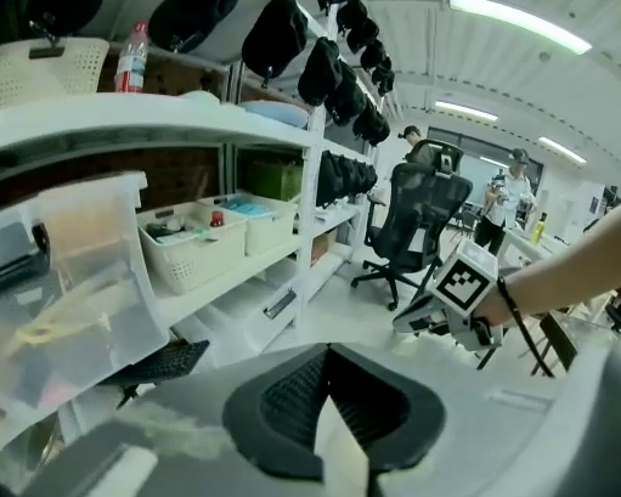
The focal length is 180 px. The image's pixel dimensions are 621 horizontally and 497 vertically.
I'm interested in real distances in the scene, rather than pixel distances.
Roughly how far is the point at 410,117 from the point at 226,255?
5.090 meters

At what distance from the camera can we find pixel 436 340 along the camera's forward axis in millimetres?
1004

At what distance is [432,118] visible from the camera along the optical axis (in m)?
3.278

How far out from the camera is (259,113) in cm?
45.1

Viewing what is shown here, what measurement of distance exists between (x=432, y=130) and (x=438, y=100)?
42.56 inches

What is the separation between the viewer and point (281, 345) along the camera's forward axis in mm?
968

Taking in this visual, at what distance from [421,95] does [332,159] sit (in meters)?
3.752

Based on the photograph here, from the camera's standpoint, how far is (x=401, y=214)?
1.069 metres

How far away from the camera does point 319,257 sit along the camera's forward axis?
1.499 m

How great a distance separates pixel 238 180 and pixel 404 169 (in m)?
1.000

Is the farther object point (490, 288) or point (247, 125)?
point (247, 125)

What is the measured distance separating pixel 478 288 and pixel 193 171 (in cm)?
121.2

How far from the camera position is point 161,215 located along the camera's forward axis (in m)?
0.558

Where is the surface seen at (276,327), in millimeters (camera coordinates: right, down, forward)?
(-168, 384, 847)

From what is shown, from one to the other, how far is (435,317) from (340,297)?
1180 millimetres

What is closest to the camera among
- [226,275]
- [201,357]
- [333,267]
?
[201,357]

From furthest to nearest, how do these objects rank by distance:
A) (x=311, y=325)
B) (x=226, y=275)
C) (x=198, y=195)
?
1. (x=311, y=325)
2. (x=198, y=195)
3. (x=226, y=275)

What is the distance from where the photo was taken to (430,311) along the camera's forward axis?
0.247 metres

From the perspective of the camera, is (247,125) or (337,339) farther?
(337,339)

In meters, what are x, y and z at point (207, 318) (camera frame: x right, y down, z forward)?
(-0.328, 0.221, 0.520)

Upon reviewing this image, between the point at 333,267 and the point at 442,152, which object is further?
the point at 333,267

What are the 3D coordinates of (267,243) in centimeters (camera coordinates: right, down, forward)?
(-15.1, -1.7, 64.3)

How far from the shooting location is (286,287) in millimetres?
713
